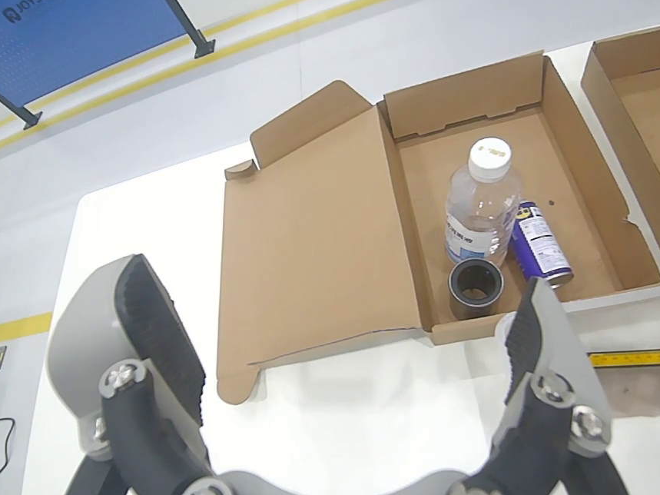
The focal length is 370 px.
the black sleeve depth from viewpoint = 37.2 cm
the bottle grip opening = 5.9 cm
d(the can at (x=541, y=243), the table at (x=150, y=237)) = 56.5 cm
